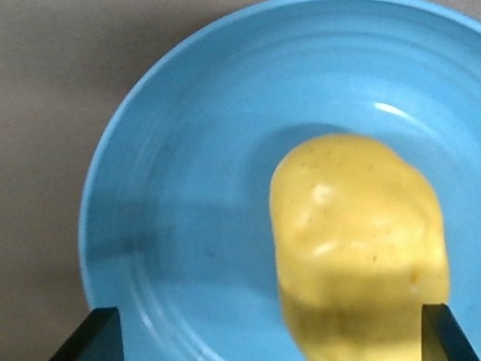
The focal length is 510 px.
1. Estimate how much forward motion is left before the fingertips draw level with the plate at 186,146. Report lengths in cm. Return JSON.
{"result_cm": 3.8}
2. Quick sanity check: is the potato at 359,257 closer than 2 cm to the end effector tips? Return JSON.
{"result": false}
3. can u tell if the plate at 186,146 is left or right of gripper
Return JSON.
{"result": "left"}
